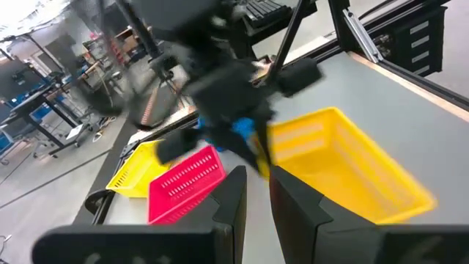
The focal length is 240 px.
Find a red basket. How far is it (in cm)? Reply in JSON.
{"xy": [183, 186], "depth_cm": 52.2}
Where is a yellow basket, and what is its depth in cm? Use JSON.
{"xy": [326, 152], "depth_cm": 40.3}
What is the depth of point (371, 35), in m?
0.63
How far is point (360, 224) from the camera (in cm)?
5.8
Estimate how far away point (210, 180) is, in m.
0.51
